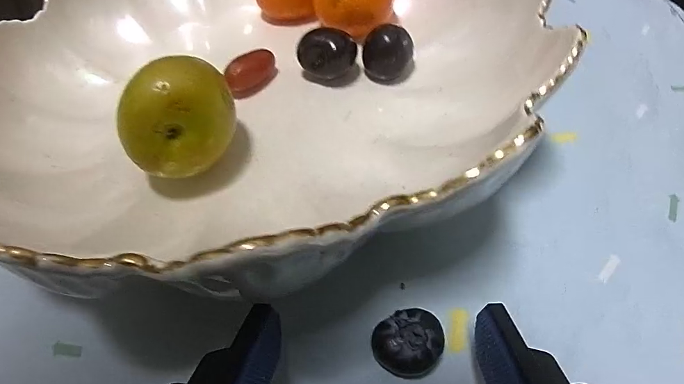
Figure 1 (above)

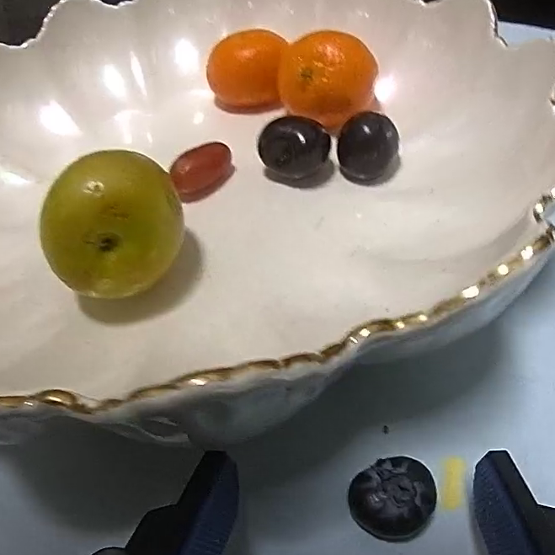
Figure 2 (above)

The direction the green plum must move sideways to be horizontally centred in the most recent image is right.
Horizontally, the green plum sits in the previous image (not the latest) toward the left.
